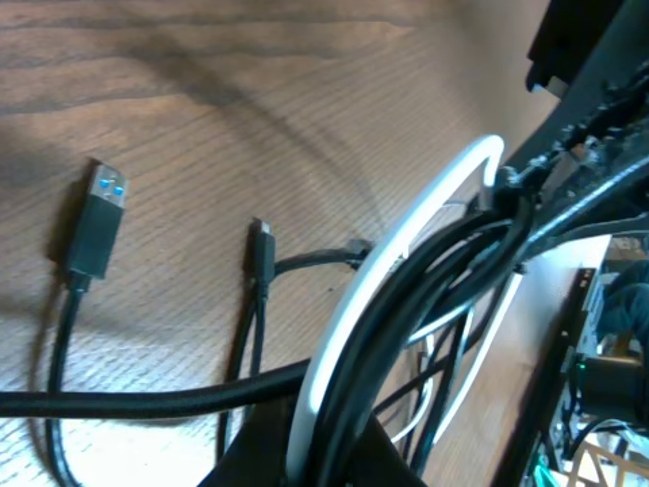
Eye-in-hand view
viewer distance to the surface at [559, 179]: 111 millimetres
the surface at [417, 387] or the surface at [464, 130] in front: the surface at [417, 387]
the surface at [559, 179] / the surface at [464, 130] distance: 290 millimetres
